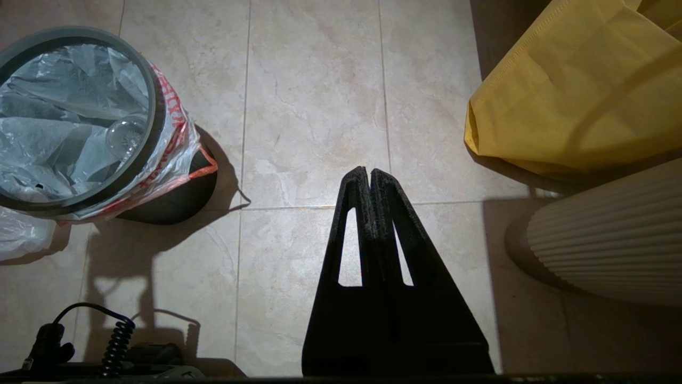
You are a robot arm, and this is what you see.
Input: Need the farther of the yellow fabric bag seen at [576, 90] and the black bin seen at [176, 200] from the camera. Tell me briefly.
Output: It would be the black bin.
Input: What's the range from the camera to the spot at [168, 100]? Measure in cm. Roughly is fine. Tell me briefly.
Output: 47 cm, roughly.
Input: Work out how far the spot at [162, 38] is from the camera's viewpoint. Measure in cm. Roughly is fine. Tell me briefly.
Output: Estimated at 78 cm.
